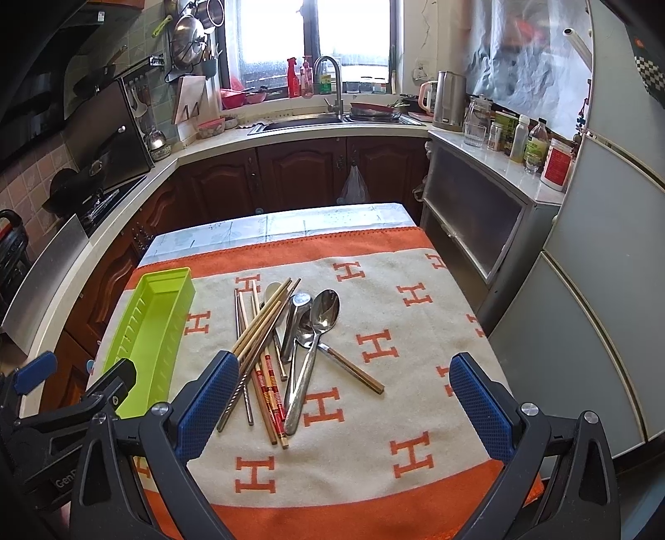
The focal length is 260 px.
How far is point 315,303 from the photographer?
360mm

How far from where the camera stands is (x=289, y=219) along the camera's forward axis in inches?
22.60

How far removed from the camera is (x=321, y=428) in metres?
0.26

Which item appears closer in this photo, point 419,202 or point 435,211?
point 435,211

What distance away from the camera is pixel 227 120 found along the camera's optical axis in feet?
3.58

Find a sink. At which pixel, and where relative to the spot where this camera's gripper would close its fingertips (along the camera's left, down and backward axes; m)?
(304, 121), offset (0.205, -0.868, -0.957)

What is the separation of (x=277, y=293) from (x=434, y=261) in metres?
0.28

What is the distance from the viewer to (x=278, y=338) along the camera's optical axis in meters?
0.34

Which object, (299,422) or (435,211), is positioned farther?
(435,211)

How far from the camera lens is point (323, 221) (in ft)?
1.85

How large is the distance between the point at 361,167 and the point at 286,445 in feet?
3.45

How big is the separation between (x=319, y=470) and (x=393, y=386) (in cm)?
13.7

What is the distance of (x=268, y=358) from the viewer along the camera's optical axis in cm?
31.8

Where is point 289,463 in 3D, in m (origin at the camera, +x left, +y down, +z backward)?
(0.061, 0.197, -0.227)

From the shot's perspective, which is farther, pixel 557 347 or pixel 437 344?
pixel 557 347

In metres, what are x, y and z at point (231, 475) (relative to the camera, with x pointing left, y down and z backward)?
(0.128, 0.216, -0.209)

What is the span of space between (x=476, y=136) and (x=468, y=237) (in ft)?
1.32

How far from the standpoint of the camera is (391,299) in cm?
39.2
